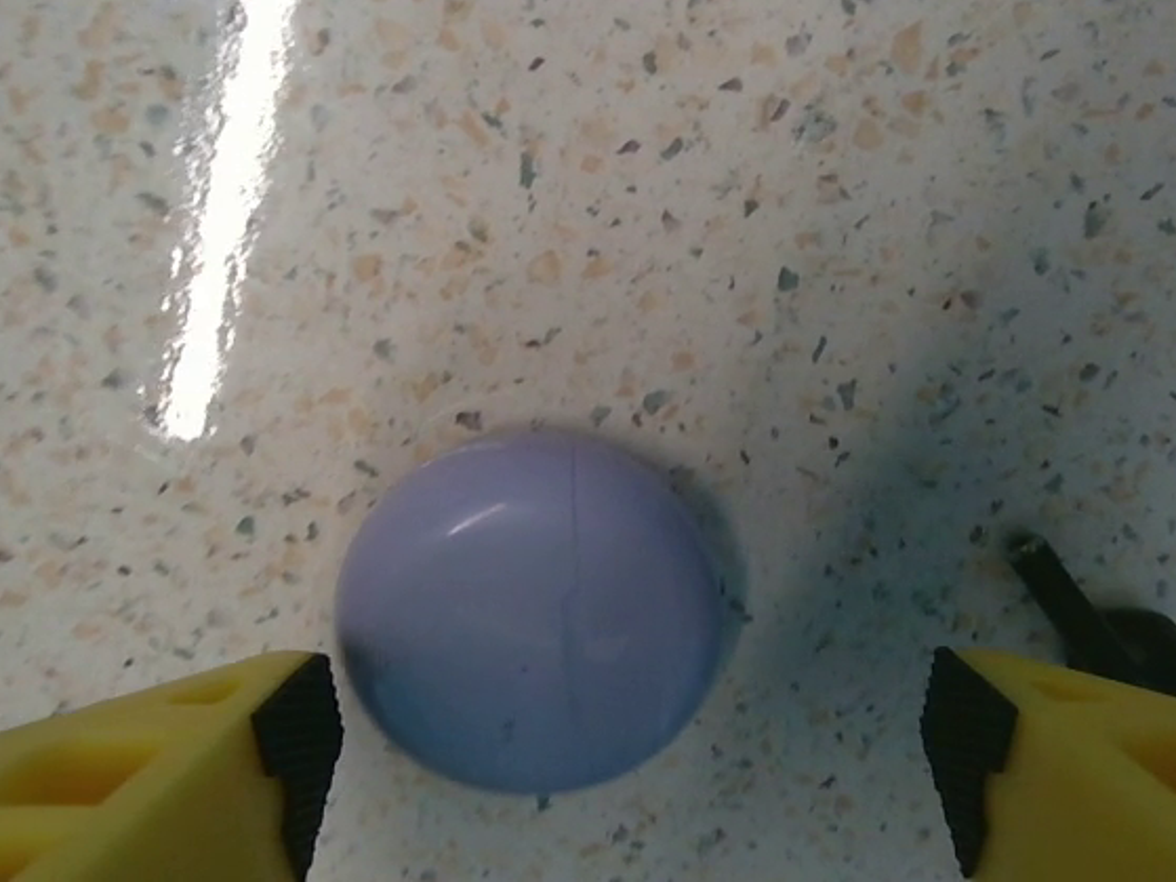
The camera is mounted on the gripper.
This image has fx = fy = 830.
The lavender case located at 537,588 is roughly 4.9 centimetres across.
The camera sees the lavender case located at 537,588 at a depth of 10.1 centimetres.
